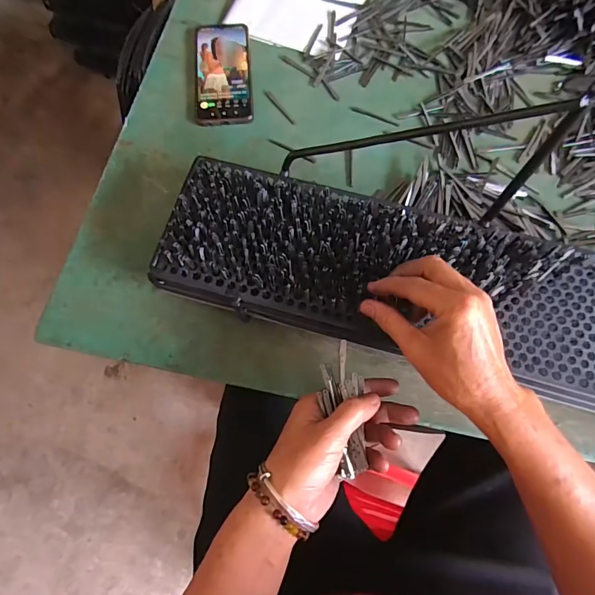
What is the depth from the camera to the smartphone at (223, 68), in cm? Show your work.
Edges: (220, 25), (224, 124)
Physical size across the view ≈ 13.6 cm
Apparent size = √((224 − 220)² + (124 − 25)²) = 99 px
Focal length ≈ 390 px
Distance from the camera = focal length × physical size / apparent size = 390 × 13.6 / 99 = 53.6 cm
